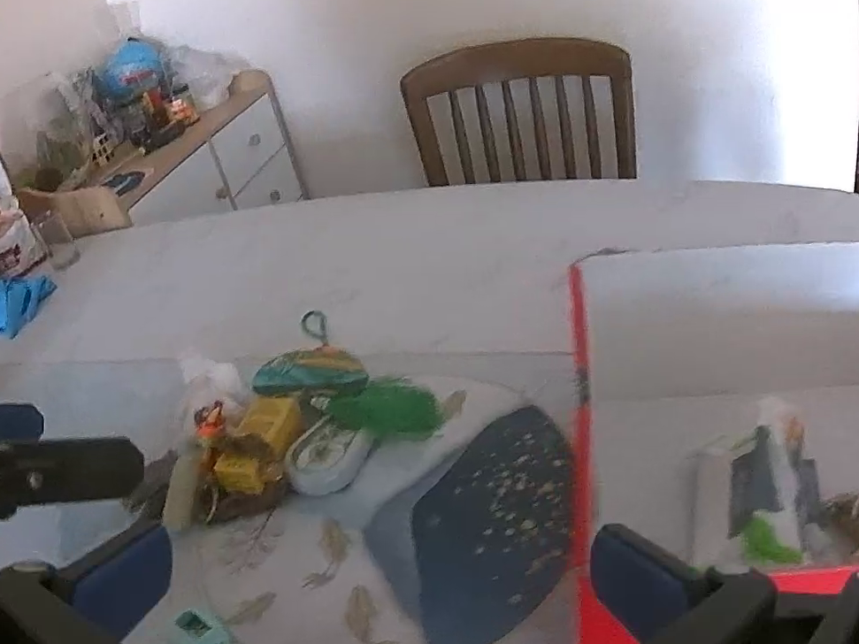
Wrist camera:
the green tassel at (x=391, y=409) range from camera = 0.451 m.
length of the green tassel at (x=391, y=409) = 0.080 m.
